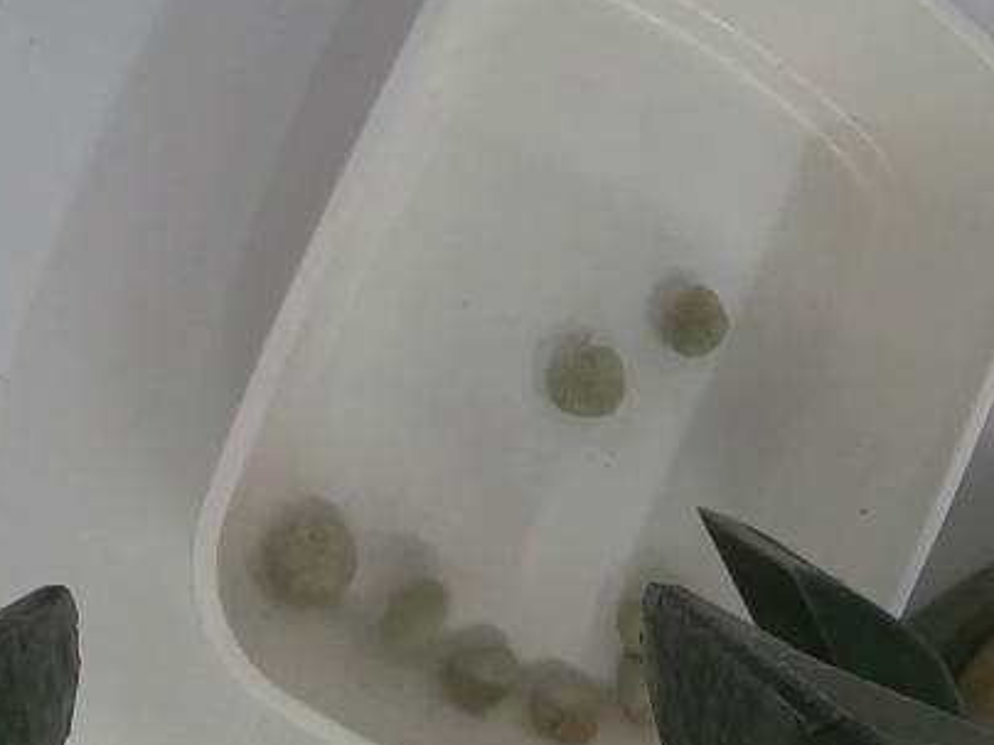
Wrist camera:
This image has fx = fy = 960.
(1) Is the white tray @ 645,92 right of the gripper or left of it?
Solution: Right.
